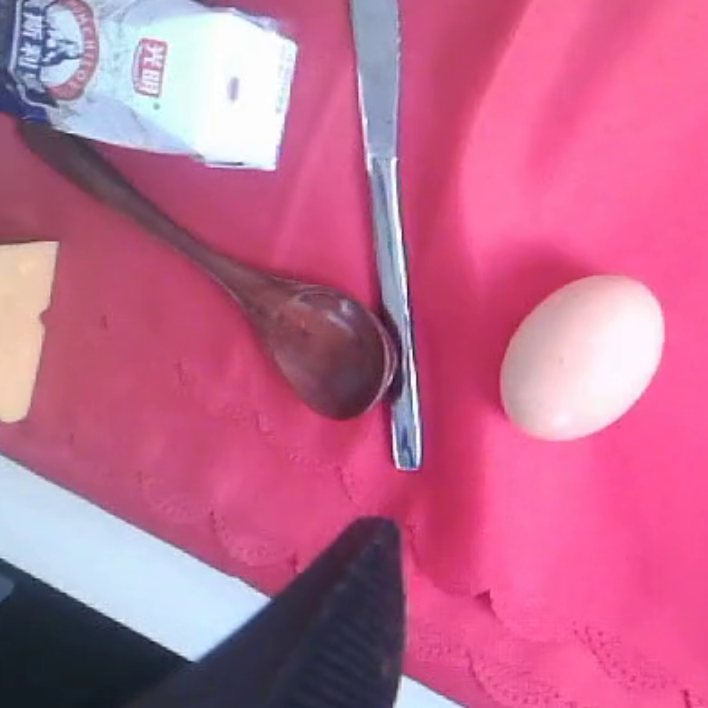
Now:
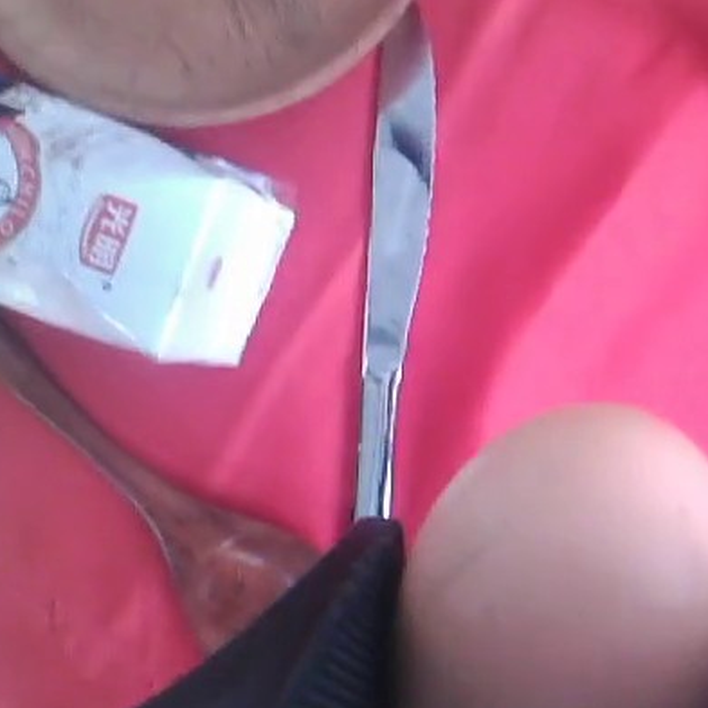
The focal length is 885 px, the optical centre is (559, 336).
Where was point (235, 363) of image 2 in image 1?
[272, 167]
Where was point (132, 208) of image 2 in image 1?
[163, 45]
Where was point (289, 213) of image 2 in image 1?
[290, 44]
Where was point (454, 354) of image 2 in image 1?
[430, 134]
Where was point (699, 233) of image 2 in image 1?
[606, 0]
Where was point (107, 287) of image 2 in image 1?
[156, 106]
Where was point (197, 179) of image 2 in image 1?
[205, 16]
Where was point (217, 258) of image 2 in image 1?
[233, 77]
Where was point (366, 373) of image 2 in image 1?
[368, 161]
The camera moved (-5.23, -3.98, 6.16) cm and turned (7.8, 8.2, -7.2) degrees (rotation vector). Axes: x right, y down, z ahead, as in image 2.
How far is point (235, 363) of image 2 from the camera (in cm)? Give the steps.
Same point in image 1: (272, 167)
Lens distortion: small
Without the rotation = (272, 167) rotated by (-7.8, -8.2, 7.2) degrees = (149, 239)
Shift in y = 239 − 363 = -124 px
Pixels from centre = 239 − 336 = -97 px
Depth = (focal length × move down − pixels from centre × move ahead) ÷ shift = (885 × (-3.98) − (-97) × 6.16) ÷ (-124) = (-3522.3 − (-597.52)) ÷ (-124) = -2924.78 ÷ (-124) = 23.6 cm
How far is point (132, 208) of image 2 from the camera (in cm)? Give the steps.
Same point in image 1: (163, 45)
Lens distortion: small
Without the rotation = (163, 45) rotated by (-7.8, -8.2, 7.2) degrees = (54, 101)
Shift in y = 101 − 208 = -107 px
Pixels from centre = 101 − 336 = -235 px
Depth = (focal length × move down − pixels from centre × move ahead) ÷ shift = (885 × (-3.98) − (-235) × 6.16) ÷ (-107) = (-3522.3 − (-1447.6)) ÷ (-107) = -2074.7 ÷ (-107) = 19.4 cm
